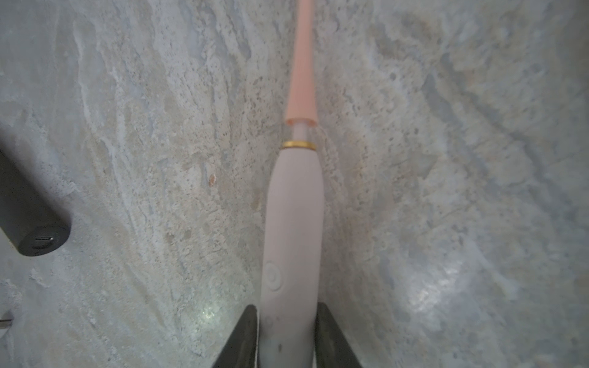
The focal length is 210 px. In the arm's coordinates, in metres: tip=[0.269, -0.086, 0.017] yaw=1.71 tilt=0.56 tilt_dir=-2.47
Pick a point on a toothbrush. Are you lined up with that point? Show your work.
Toothbrush: at (293, 326)
Spot straight below the gripper: (286, 312)
Gap right in the image ≈ 0.009 m
Gap up in the image ≈ 0.006 m, ignoring height (the point only appears below the landing spot because of the viewpoint)
Image right, in the arm's axes = (cos(yaw), sin(yaw)) = (cos(1.71), sin(1.71)) = (-0.139, 0.990)
Image up, in the arm's axes = (-sin(yaw), cos(yaw)) = (-0.990, -0.139)
Move = gap right × image right + gap up × image up = 0.009 × (-0.139, 0.990) + 0.006 × (-0.990, -0.139) = (-0.007, 0.008) m
Target = tip + move = (0.269, -0.086) + (-0.007, 0.008) = (0.262, -0.078) m
Length of the move = √((-0.007)² + 0.008²) = 0.011 m
Lined up (within 0.02 m)? 0.011 < 0.02, so yes
